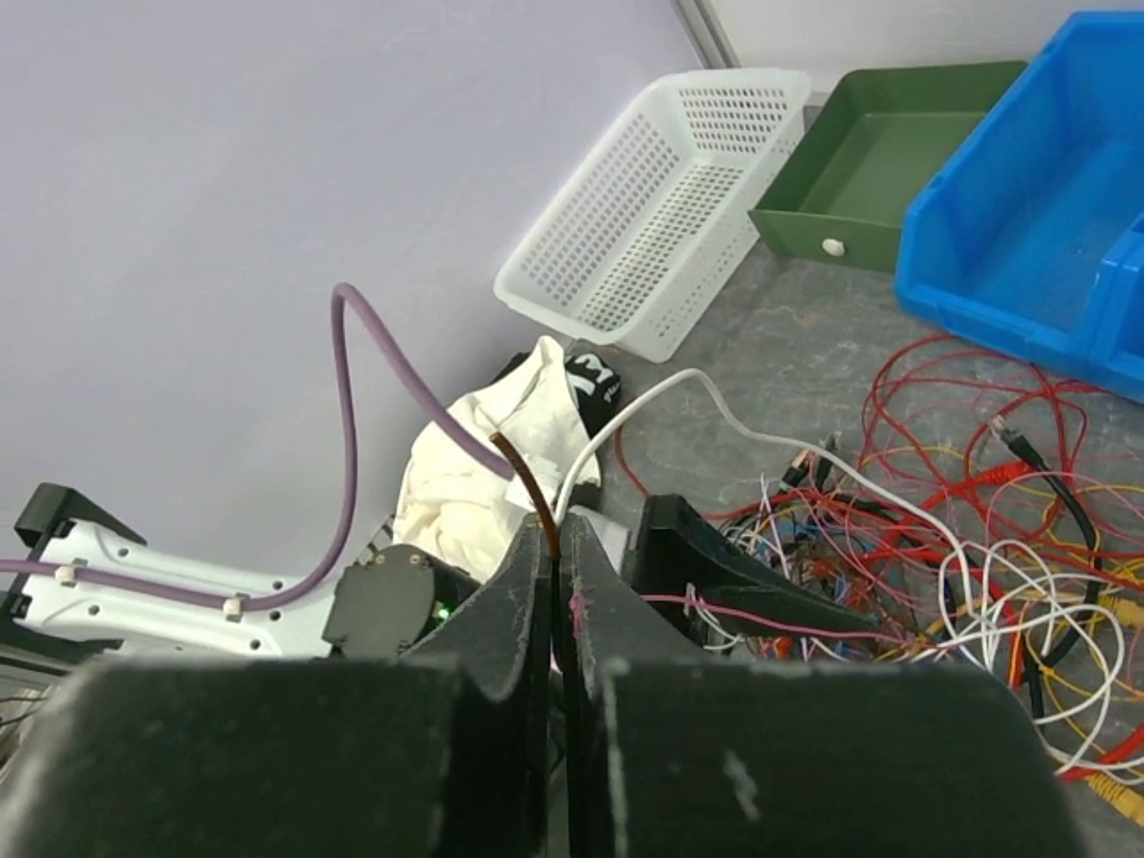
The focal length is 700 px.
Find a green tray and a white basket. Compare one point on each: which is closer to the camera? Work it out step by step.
Green tray: pixel (891, 124), depth ≈ 73.5 cm
White basket: pixel (646, 233), depth ≈ 88.3 cm
Depths: 73.5 < 88.3
Closer: green tray
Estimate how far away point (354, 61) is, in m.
0.676
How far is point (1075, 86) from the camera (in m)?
0.553
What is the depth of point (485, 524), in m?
0.640
